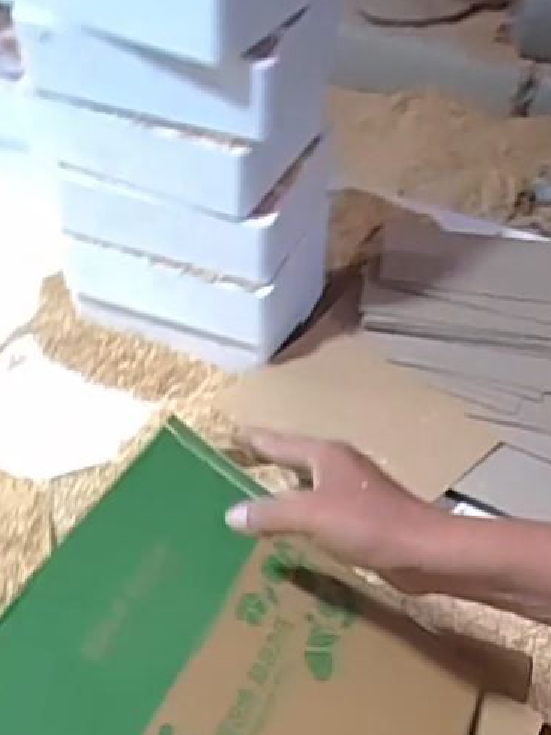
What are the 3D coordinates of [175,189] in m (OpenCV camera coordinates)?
(-0.091, -0.160, 0.808)

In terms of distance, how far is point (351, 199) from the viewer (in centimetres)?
116.8

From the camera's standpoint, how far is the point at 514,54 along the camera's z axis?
2.608 meters

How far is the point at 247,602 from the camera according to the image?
510 millimetres

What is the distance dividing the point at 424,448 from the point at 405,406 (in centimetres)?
5.7

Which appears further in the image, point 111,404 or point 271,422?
point 111,404

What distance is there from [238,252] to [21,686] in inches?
17.37

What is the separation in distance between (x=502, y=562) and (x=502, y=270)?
0.671m

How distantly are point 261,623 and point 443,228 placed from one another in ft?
2.581

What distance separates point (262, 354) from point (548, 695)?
16.93 inches

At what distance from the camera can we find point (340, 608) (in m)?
0.541

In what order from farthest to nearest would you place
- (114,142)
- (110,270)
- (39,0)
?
1. (110,270)
2. (114,142)
3. (39,0)

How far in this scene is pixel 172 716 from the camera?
0.437 meters

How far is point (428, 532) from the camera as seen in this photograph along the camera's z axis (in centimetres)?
44.8

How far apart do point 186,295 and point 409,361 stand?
24.8cm

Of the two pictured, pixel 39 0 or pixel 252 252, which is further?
pixel 252 252

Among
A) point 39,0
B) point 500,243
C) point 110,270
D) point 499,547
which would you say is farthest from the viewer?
point 500,243

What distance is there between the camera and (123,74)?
74.9 centimetres

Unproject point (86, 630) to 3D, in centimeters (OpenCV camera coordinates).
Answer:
(-16.5, 22.9, 72.2)

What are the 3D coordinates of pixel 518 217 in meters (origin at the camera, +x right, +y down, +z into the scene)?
(0.655, -0.396, 2.420)

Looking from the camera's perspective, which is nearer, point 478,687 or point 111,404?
point 478,687

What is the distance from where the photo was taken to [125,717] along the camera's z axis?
2.399 ft

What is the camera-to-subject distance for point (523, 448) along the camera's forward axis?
33.72 inches
